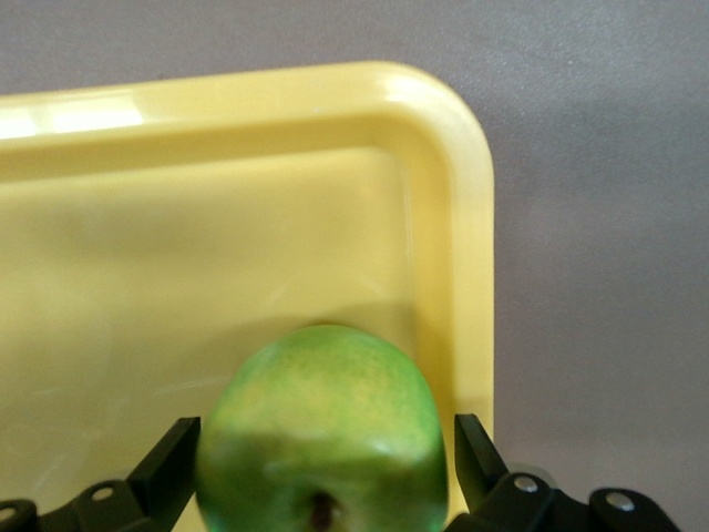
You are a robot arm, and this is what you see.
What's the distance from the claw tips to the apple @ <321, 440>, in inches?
2.2
